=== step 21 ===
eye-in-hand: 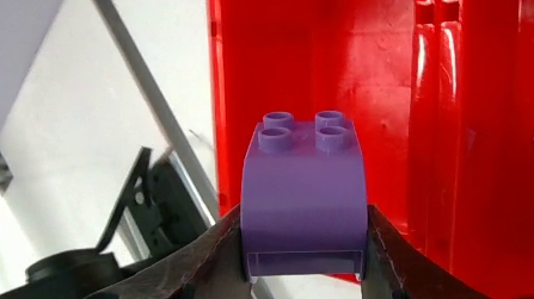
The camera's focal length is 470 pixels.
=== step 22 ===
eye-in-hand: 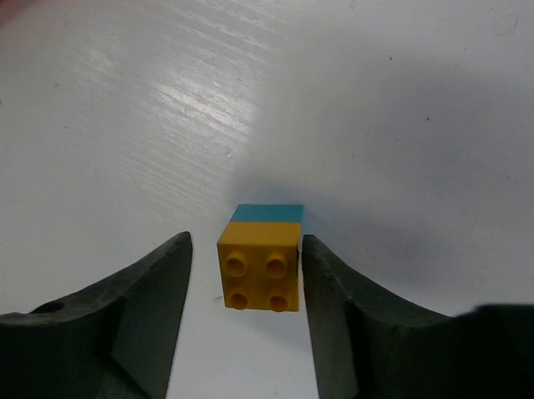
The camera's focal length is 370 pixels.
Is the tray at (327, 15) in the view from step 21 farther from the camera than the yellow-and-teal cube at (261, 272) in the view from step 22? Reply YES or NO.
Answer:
YES
